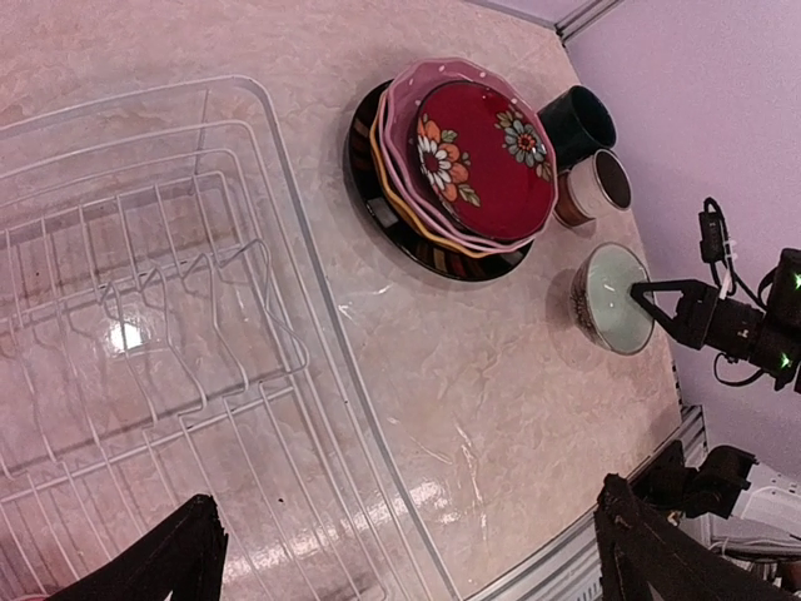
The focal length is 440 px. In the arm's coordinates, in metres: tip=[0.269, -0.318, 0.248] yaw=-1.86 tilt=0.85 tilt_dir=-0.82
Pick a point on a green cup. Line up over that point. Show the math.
Green cup: at (613, 301)
Going straight down, the gripper lands at: (241, 444)
Error right in the image ~ 0.366 m
Error up in the image ~ 0.132 m
Image right, in the arm's axes = (cos(yaw), sin(yaw)) = (cos(-1.86), sin(-1.86)) = (-0.285, -0.958)
Image up, in the arm's axes = (-sin(yaw), cos(yaw)) = (0.958, -0.285)
Move = error right * image right + error up * image up = 0.366 * (-0.285, -0.958) + 0.132 * (0.958, -0.285) = (0.022, -0.388) m
Goal = tip + move = (0.269, -0.318) + (0.022, -0.388) = (0.291, -0.706) m
Length of the move = sqrt(0.022**2 + (-0.388)**2) = 0.389 m
Lined up to begin with (within 0.02 m)? 0.389 >= 0.02, so no
